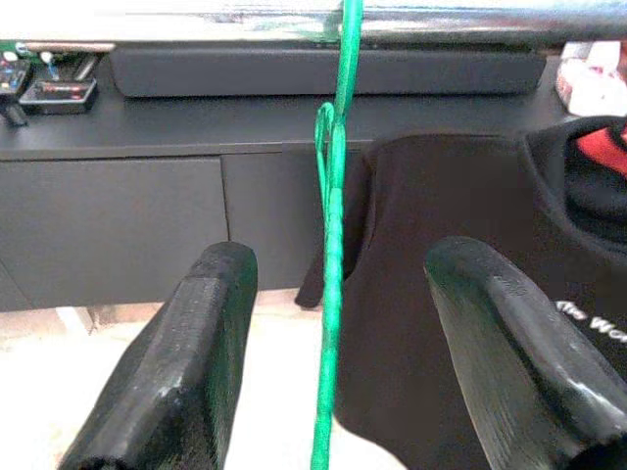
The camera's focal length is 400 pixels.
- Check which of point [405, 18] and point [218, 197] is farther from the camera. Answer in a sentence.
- I'd go with point [218, 197].
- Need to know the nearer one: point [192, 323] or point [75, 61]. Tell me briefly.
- Point [192, 323], by the look of it.
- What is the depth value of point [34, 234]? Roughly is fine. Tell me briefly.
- 653 millimeters from the camera.
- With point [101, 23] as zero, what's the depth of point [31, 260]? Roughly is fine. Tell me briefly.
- Roughly 565 millimeters.
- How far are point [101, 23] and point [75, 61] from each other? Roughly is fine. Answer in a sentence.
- They're about 739 millimeters apart.
